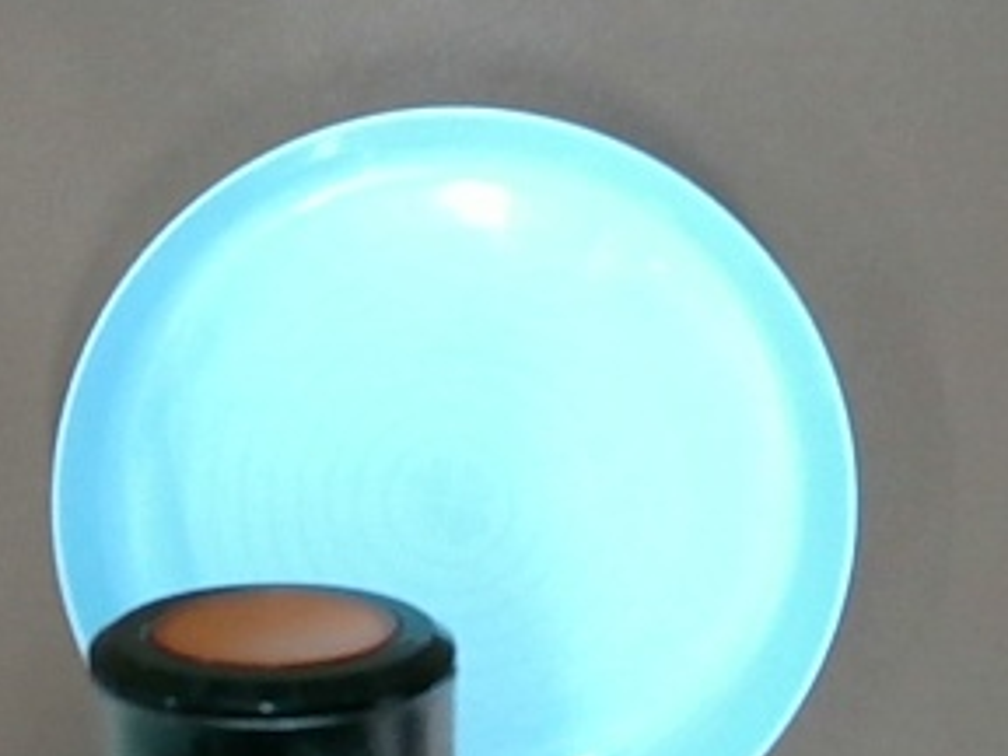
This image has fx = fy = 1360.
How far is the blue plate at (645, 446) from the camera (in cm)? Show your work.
Real size ≈ 18.4 cm
Edges: (131, 270), (824, 658)
Size in the image = √((824 - 131)² + (658 - 270)²) = 794 px
Distance = focal length × real size / size in the image = 1360 × 18.4 / 794 = 31.5 cm
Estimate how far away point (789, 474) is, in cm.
32.0
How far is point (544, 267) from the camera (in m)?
0.320
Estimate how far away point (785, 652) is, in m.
0.320
